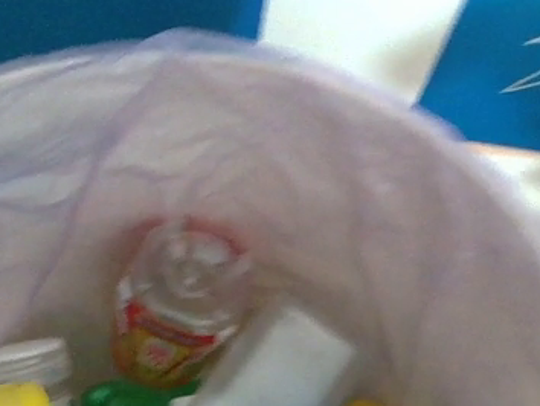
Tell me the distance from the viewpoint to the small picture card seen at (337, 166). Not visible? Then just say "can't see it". can't see it
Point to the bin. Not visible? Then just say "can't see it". (508, 281)
